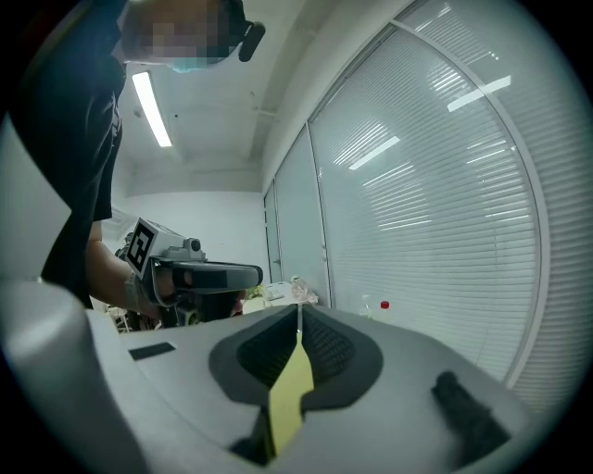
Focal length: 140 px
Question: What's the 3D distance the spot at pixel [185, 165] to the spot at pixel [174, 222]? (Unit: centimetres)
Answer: 135.0

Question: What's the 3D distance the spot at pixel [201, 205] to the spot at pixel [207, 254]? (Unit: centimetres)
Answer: 101.4

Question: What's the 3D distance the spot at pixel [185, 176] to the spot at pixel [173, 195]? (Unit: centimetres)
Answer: 50.8

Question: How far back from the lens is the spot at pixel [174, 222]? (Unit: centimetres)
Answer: 232.0

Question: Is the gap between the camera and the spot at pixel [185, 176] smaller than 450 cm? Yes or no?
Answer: yes

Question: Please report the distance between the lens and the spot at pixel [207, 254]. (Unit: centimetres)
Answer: 248.8

